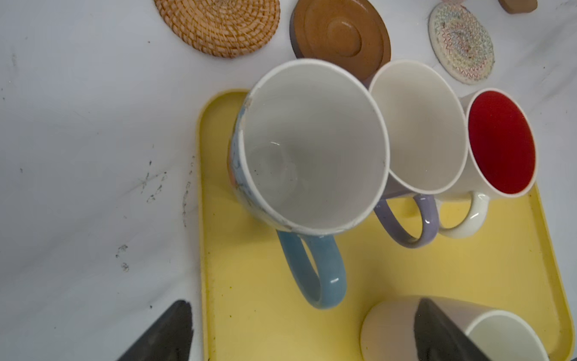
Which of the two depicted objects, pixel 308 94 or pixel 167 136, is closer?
pixel 308 94

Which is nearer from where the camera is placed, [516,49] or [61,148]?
[61,148]

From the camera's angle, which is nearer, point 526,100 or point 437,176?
point 437,176

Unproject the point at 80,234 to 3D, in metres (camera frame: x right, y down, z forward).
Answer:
(-0.131, 0.031, 0.195)

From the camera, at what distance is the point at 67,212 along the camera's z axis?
19.4 centimetres

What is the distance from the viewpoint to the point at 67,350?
18.7 centimetres

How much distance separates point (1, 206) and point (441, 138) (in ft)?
0.954

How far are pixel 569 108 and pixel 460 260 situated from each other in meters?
0.324

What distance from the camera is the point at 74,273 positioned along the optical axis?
0.628 ft

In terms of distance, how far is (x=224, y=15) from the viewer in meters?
0.240

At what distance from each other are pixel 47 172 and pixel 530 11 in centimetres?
62.4

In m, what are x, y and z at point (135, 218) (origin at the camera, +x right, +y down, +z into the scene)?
(-0.103, 0.023, 0.205)

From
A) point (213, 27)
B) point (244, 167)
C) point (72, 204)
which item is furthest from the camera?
point (213, 27)

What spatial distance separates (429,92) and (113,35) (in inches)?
9.41

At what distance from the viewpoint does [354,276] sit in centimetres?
25.0

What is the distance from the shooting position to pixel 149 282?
20.4cm

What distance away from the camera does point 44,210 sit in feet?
0.625

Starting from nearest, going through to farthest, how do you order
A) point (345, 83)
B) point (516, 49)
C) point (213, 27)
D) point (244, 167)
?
point (244, 167) → point (345, 83) → point (213, 27) → point (516, 49)

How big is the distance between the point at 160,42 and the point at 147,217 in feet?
0.413

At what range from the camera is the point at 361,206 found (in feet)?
0.489

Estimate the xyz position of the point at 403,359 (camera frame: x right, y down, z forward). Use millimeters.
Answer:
(72, 102, 184)

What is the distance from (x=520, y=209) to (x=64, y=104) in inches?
17.86

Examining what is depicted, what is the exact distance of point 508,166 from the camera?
0.805ft
